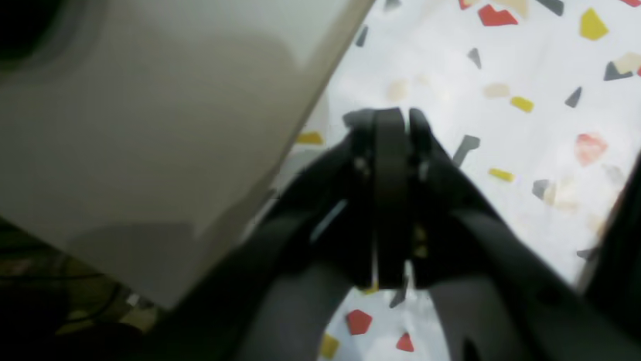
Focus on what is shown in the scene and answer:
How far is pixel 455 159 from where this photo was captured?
0.529ft

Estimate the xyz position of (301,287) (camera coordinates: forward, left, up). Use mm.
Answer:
(79, 3, -19)

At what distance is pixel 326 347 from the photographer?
0.495 ft

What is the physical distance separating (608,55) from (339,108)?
0.112 metres

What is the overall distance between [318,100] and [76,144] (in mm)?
106

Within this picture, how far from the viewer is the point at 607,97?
15.2cm

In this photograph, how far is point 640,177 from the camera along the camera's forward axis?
0.482 ft

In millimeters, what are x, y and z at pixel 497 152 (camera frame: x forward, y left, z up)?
(159, -71, 11)

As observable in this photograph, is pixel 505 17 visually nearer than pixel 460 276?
No

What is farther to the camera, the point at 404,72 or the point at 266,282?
the point at 404,72

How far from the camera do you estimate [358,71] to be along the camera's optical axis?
0.161 meters

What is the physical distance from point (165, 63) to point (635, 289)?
0.210 meters

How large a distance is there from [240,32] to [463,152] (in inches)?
4.23

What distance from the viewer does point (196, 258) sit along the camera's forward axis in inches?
7.04

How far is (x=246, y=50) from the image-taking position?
184 millimetres

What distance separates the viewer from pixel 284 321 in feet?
0.242

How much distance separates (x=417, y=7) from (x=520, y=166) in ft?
0.249

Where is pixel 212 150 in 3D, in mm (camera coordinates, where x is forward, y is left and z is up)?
(182, 43, 13)

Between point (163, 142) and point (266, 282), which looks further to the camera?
point (163, 142)

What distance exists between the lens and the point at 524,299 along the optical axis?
0.191 feet
